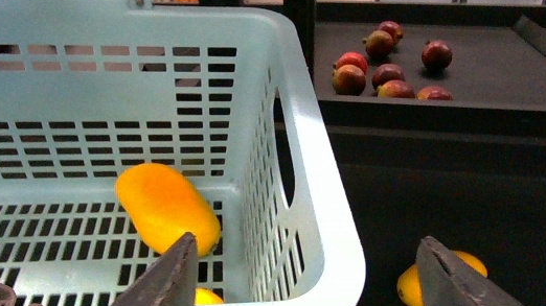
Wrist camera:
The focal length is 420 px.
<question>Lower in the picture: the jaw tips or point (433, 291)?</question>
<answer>Point (433, 291) is lower in the picture.</answer>
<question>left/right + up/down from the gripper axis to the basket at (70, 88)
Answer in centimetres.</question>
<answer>Move 18.8 centimeters to the left and 6.2 centimeters down.</answer>
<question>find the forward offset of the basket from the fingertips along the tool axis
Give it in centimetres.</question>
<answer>Close to 27.2 centimeters.</answer>
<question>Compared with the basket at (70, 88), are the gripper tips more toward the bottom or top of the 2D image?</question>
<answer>The gripper tips are nearer the bottom of the 2D image than the basket at (70, 88).</answer>
